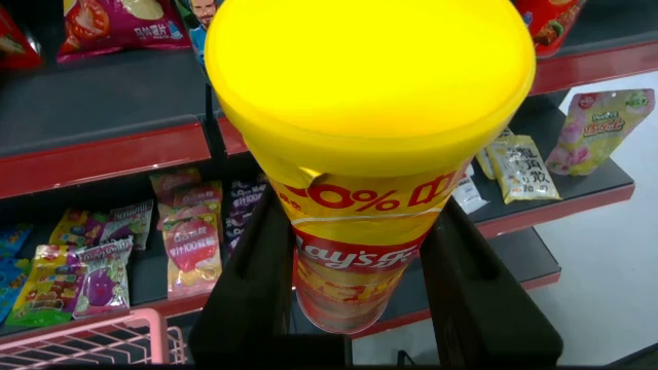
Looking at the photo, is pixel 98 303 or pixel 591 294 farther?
pixel 591 294

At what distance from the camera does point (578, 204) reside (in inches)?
30.82

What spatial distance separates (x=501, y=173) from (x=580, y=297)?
732 mm

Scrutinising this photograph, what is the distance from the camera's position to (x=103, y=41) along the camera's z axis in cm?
41.9

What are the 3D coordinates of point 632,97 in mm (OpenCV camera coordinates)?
(628, -198, 690)

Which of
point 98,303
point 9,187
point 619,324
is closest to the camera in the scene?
point 9,187

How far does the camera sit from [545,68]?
39.1 cm

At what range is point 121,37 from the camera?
0.417m

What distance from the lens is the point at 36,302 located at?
0.641 metres

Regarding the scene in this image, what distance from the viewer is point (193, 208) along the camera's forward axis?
0.741 meters

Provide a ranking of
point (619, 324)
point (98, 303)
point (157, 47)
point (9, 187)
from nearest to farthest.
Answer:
1. point (9, 187)
2. point (157, 47)
3. point (98, 303)
4. point (619, 324)

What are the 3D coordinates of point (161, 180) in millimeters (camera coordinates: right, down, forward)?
(-400, -27, 786)

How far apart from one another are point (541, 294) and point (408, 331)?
0.503m

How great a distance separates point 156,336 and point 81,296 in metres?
0.368

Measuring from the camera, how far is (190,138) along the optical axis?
0.347m

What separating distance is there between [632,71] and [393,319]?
82.5 centimetres

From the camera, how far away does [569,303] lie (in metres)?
1.147

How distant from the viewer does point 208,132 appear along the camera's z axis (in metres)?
0.355

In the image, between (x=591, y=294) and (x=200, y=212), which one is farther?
(x=591, y=294)

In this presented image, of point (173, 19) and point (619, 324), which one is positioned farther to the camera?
point (619, 324)

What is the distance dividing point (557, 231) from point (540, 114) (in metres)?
0.605

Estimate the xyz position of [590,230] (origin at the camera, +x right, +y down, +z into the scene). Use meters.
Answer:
(1.022, 0.153, 1.303)

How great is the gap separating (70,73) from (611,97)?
95.3 cm
